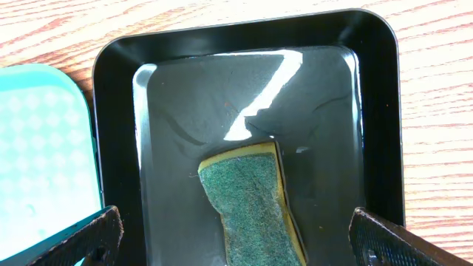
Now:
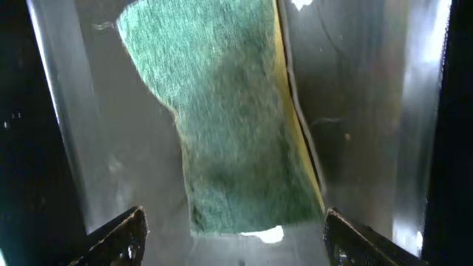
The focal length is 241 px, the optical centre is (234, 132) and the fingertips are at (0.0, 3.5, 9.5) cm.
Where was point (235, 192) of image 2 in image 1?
[257, 263]
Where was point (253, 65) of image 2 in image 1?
[266, 194]
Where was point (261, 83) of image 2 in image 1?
[271, 202]
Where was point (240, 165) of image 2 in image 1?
[260, 249]
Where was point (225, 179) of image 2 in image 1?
[252, 256]
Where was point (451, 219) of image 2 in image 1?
out of view
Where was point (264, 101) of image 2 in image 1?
[272, 212]
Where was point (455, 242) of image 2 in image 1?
out of view
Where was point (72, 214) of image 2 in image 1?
out of view
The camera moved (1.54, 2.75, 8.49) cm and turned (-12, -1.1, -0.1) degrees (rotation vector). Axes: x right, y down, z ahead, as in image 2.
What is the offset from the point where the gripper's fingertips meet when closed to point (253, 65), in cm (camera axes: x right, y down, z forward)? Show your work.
Match in image 1: (266, 194)
Lens distortion: small
With the camera's turn undone = (266, 194) rotated by (12, 1.1, 0.1) degrees = (270, 142)
Parallax in y = 142 - 65 = 77 px
Pixels from centre = 142 - 132 = 10 px
Depth = (focal length * move down - pixels from centre * move ahead) / parallax = (241 * 2.75 - 10 * 8.49) / 77 = (662.75 - 84.9) / 77 = 577.85 / 77 = 7.5 cm
Right of the camera = (x - centre x) * depth / focal length = (253 - 234) * 7.5 / 241 = 0.6 cm
Down from the camera = (y - centre y) * depth / focal length = (65 - 132) * 7.5 / 241 = -2.1 cm
From the fingertips = (right, down, depth) - fingertips = (0.6, -2.1, 7.5) - (0.0, 3.5, 9.5) = (0.6, -5.6, -2.0) cm
Between the fingers? no
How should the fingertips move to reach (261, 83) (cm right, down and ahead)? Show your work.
Match in image 1: (271, 202)
Lens distortion: small
With the camera's turn undone = (271, 202) rotated by (12, 1.1, 0.1) degrees = (274, 150)
Parallax in y = 150 - 83 = 67 px
Pixels from centre = 150 - 132 = 18 px
Depth = (focal length * move down - pixels from centre * move ahead) / parallax = (241 * 2.75 - 18 * 8.49) / 67 = (662.75 - 152.82) / 67 = 509.93 / 67 = 7.6 cm
Right of the camera = (x - centre x) * depth / focal length = (261 - 234) * 7.6 / 241 = 0.9 cm
Down from the camera = (y - centre y) * depth / focal length = (83 - 132) * 7.6 / 241 = -1.5 cm
From the fingertips = (right, down, depth) - fingertips = (0.9, -1.5, 7.6) - (0.0, 3.5, 9.5) = (0.9, -5.0, -1.9) cm
Between the fingers? no
